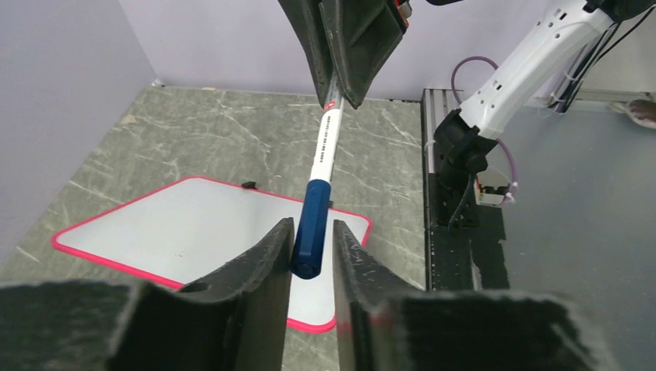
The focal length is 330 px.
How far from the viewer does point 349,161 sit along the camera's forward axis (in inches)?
26.77

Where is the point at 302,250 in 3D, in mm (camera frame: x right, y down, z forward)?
(-9, 24, 129)

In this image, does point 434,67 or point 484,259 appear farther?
point 434,67

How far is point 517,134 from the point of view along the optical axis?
0.708 m

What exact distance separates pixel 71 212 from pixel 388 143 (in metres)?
0.636

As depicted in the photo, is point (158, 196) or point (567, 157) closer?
point (158, 196)

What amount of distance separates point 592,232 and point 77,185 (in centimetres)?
96.1

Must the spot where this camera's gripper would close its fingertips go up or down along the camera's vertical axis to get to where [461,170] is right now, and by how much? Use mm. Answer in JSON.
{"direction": "up", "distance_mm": 46}

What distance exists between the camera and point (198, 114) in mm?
790

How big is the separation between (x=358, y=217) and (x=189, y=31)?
61.2 cm

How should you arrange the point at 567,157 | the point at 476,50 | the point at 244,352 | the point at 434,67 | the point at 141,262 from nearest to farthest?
the point at 244,352 < the point at 141,262 < the point at 567,157 < the point at 476,50 < the point at 434,67

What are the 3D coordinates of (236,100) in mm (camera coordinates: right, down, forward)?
(-223, -215, 819)

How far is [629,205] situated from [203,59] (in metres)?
0.958

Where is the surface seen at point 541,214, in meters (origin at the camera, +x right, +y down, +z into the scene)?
(0.378, 0.047, 0.583)

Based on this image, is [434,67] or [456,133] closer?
[456,133]

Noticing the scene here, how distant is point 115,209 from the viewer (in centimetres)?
46.7

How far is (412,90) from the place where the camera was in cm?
83.0

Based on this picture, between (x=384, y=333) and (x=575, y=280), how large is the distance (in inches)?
23.98

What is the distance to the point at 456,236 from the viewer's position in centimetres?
56.1

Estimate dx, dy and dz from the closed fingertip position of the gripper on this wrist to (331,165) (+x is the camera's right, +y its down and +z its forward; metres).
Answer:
(0.008, -0.028, 0.005)

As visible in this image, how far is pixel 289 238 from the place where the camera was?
0.133m

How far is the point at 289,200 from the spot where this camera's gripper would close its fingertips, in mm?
442

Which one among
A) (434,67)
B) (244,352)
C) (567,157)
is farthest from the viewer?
(434,67)

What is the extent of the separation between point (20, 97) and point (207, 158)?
0.321m

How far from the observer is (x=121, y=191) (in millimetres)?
652

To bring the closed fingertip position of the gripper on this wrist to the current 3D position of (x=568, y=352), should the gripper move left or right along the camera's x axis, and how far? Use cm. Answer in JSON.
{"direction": "right", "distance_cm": 2.9}

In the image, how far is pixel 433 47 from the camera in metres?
0.736
